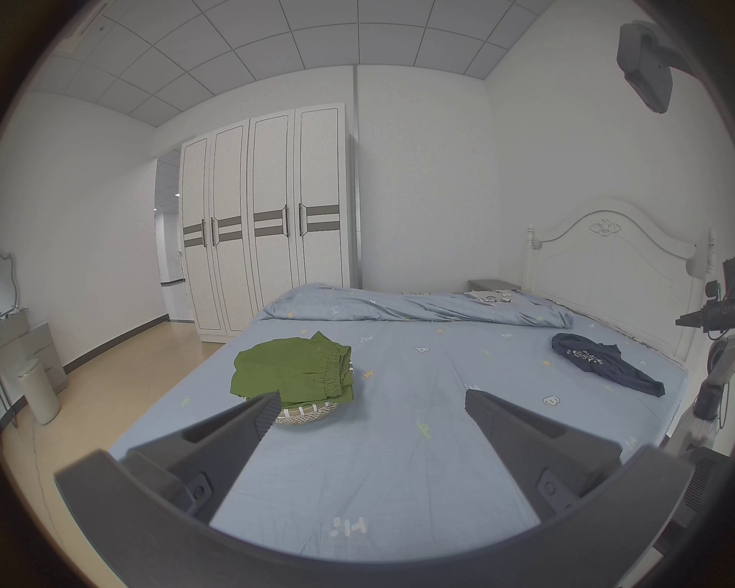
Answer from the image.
- which is nearer, the spot at pixel (517,156) or the spot at pixel (477,152)
- The spot at pixel (517,156)
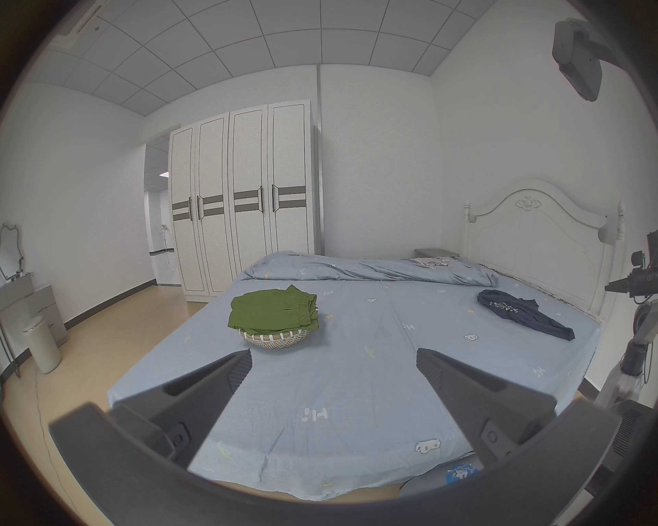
- which is nearer, the spot at pixel (358,394) or the spot at pixel (461,147)
- The spot at pixel (358,394)
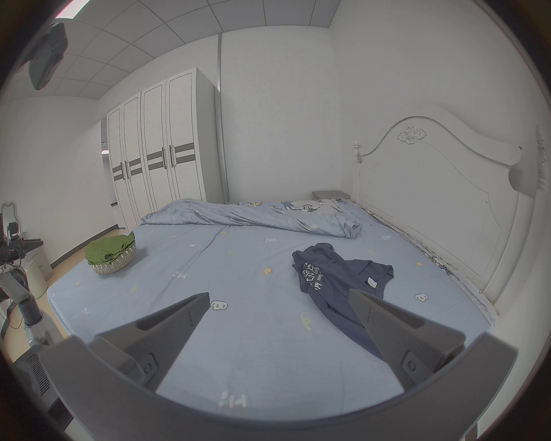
- which is nearer, the spot at pixel (251,239) or the spot at pixel (329,207)
- The spot at pixel (251,239)
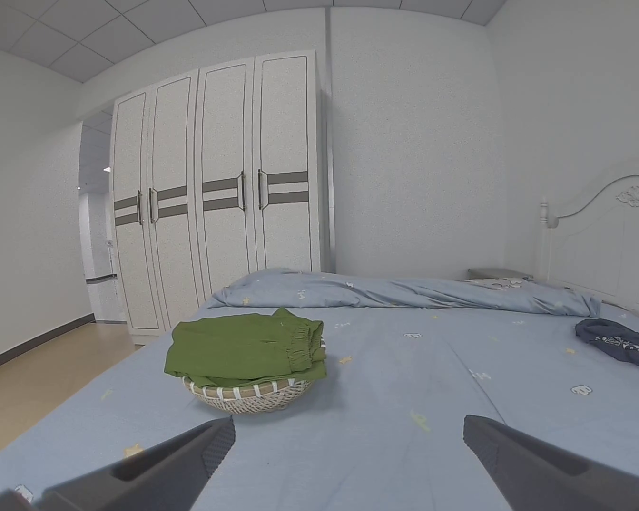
- which is nearer, the spot at pixel (447,454) or the spot at pixel (184,396)
- The spot at pixel (447,454)
